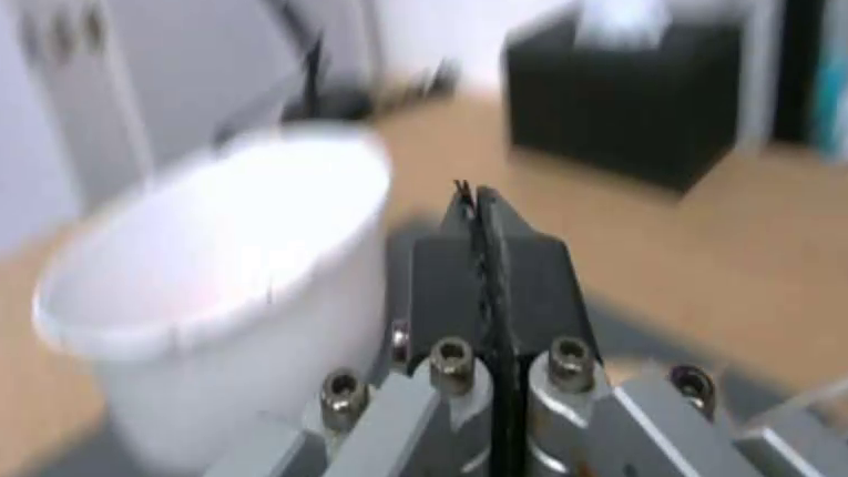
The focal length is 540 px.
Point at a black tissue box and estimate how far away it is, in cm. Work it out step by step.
Location: (649, 114)
Opposite edges: (506, 92), (737, 108)
Span in pixels = √((737 − 506)² + (108 − 92)²) = 232 px
Actual span ≈ 22.5 cm
Distance from the camera = focal length × actual span / span in pixels = 540 × 22.5 / 232 = 52.4 cm
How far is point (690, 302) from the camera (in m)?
0.372
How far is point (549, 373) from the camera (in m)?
0.091
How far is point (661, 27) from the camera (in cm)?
53.2
